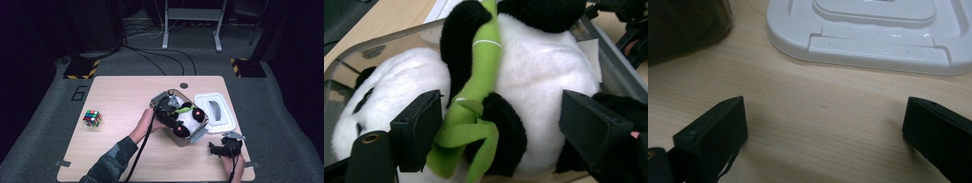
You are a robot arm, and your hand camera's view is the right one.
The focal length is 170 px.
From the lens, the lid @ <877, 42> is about 4.6in away.
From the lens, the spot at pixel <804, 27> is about 4.7in away.
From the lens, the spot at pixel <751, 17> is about 5.7in away.
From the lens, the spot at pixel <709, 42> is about 4.9in away.
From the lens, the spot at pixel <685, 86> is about 4.4in away.
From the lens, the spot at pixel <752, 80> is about 4.5in away.
